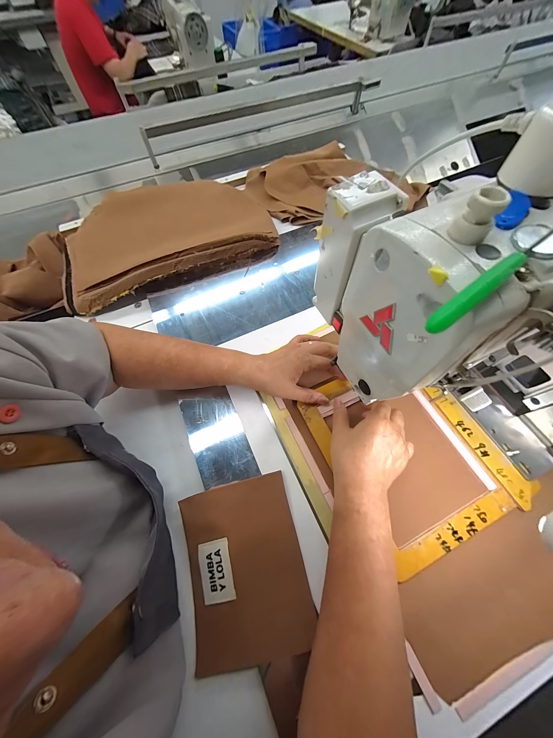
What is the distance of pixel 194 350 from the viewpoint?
1.117ft

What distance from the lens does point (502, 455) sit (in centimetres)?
31.0

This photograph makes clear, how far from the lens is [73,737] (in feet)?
0.489

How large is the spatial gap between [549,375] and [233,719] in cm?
49.7

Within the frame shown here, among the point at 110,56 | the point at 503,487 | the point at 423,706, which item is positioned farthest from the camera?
the point at 110,56

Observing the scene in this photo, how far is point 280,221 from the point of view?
1.932 feet

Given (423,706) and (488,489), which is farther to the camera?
(488,489)

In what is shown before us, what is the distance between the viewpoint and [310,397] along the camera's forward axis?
13.44 inches

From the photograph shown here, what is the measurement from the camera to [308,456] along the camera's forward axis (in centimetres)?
33.8

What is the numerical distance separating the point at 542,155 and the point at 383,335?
0.131m

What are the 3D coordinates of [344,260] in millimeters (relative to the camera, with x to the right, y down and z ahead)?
(57, -92, 205)

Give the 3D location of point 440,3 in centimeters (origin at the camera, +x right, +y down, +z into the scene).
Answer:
(91.8, -204.7, 135.5)

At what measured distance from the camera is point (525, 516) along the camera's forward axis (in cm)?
28.6

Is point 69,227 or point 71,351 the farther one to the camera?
point 69,227

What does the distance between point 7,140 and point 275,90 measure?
106.7 cm

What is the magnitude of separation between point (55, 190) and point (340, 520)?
1.091 meters

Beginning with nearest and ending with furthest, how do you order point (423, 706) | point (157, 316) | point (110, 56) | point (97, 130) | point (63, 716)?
point (63, 716) < point (423, 706) < point (157, 316) < point (97, 130) < point (110, 56)

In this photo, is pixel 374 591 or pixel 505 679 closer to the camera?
pixel 374 591

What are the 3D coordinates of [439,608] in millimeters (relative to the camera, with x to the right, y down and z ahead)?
(172, 252, 255)

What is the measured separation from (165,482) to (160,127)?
3.154ft

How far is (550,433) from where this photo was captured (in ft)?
0.985

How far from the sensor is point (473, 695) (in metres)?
0.232

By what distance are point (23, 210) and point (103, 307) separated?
0.564 m
